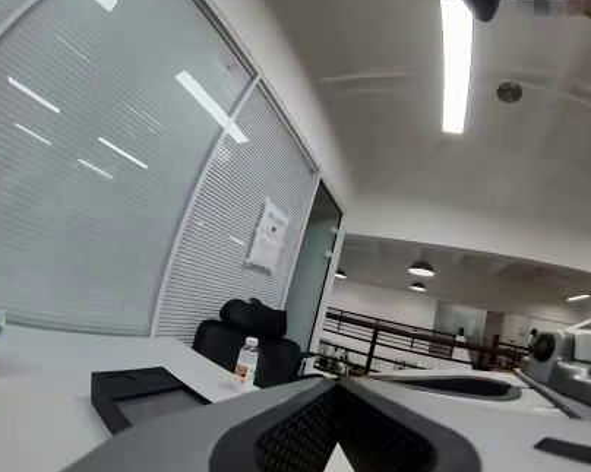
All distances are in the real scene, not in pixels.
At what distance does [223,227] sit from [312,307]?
1.857m

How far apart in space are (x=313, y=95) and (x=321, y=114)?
22.0 cm

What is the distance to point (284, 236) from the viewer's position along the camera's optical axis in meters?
1.947

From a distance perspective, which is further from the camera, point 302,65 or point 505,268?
point 505,268

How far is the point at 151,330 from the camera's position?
3.181 ft

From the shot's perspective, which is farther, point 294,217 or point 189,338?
point 294,217

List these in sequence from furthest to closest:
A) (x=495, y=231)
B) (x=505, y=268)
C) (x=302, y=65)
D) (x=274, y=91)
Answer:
(x=505, y=268), (x=495, y=231), (x=302, y=65), (x=274, y=91)

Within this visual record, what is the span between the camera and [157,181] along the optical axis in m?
1.005

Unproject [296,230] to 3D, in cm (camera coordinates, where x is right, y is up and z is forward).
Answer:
(0.5, 5.6, 209.7)

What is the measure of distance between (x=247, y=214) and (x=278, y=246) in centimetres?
43.1

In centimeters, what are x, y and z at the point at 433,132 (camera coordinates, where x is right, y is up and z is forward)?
(186.6, 153.4, 262.5)

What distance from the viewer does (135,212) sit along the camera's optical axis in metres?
0.931

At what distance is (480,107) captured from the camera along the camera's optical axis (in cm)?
193.7

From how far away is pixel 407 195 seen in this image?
9.641ft

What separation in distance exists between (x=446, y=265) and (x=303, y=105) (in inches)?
198.90

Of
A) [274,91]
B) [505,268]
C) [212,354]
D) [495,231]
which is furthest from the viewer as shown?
[505,268]

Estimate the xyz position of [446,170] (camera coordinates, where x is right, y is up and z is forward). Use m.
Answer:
(2.215, 1.065, 2.807)

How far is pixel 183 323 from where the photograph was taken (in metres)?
1.154

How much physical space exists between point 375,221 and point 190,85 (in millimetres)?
2633

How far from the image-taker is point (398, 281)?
4.644 meters

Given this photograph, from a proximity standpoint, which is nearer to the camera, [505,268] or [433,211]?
[433,211]

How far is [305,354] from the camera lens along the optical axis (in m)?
1.786

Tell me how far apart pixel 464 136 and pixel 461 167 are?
48.4cm
